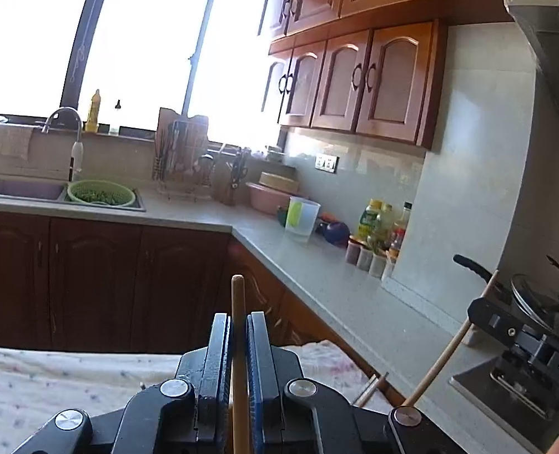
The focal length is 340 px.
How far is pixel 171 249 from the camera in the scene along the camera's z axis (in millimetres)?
1281

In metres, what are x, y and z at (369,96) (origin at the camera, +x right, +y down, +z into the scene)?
(0.328, -0.455, 1.121)

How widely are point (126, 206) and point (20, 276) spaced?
514 millimetres

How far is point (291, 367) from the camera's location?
3.70 inches

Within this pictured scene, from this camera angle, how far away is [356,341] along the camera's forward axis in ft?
2.304

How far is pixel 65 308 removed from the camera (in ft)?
3.716

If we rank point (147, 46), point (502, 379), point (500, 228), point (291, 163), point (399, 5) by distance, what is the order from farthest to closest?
point (291, 163)
point (147, 46)
point (399, 5)
point (500, 228)
point (502, 379)

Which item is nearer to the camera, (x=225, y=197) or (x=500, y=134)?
(x=500, y=134)

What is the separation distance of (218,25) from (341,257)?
1.525 m

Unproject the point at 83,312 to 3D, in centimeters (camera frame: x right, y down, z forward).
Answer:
(-77.3, 34.3, 117.5)

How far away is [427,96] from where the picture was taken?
906 millimetres

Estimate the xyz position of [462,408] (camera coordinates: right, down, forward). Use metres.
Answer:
(0.353, 0.328, 0.507)

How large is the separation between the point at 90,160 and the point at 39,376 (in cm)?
135.1

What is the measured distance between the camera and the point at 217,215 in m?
1.484

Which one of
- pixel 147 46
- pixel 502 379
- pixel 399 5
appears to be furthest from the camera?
pixel 147 46

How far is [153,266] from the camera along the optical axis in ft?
4.154

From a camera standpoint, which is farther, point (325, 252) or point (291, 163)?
point (291, 163)

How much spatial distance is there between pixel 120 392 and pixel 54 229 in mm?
867

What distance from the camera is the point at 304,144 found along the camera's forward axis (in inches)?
78.99

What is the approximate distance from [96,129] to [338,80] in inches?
45.86

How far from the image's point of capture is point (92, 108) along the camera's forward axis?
56.74 inches

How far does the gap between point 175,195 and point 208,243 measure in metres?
0.424

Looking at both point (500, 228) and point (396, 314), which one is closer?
point (500, 228)
